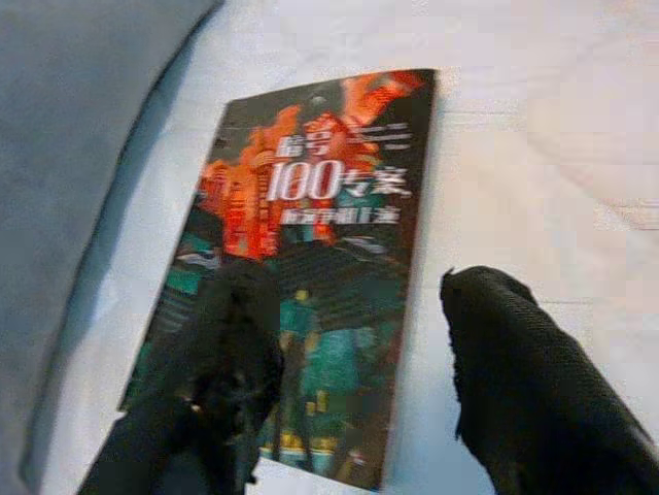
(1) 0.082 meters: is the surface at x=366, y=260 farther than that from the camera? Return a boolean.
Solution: true
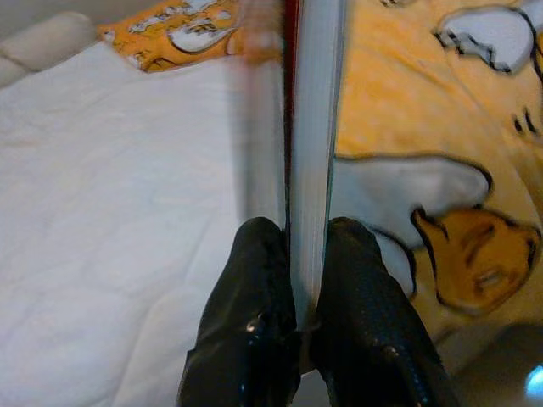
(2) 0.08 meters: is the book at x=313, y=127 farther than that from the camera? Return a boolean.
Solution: false
